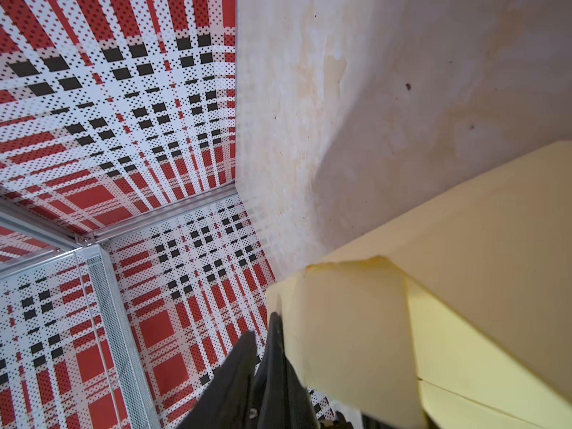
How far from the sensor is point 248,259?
31.15 inches

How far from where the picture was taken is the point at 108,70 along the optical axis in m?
0.381

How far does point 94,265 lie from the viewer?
670mm

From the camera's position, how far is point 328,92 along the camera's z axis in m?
0.209

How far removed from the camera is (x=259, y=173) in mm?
495

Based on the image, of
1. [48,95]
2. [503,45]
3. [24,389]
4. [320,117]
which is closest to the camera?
[503,45]

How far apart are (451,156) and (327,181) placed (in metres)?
0.141

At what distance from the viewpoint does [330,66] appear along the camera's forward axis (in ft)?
0.645

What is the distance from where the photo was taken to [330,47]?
18.8 cm

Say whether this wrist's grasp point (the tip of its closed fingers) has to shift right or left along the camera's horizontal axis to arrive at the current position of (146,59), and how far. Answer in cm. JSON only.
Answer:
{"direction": "left", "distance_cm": 22.5}

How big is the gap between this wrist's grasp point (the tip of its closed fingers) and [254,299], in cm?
69.6

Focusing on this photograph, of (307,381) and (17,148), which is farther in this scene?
(17,148)

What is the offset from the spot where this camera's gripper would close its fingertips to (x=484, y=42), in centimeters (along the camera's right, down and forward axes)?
(8.3, -12.1, 0.5)

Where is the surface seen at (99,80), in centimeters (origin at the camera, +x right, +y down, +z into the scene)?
(-28.5, -19.3, 38.7)

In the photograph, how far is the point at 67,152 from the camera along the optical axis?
46.2 centimetres

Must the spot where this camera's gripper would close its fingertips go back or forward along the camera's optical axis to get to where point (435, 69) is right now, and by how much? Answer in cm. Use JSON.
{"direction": "forward", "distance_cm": 2.7}

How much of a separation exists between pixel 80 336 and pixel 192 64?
26.61 inches

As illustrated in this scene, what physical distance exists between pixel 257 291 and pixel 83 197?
0.490 metres

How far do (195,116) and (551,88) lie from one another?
56.2cm

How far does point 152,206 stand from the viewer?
73.7 cm

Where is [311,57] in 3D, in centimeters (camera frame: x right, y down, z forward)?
(2.4, -13.4, 21.5)

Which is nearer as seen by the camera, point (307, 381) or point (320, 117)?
point (307, 381)

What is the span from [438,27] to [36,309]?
3.063 ft

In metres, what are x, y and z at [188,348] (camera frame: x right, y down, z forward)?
(-0.261, 0.343, 0.683)

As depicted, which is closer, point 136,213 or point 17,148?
point 17,148

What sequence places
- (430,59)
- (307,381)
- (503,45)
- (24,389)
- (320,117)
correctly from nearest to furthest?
(307,381), (503,45), (430,59), (320,117), (24,389)

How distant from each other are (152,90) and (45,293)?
590 mm
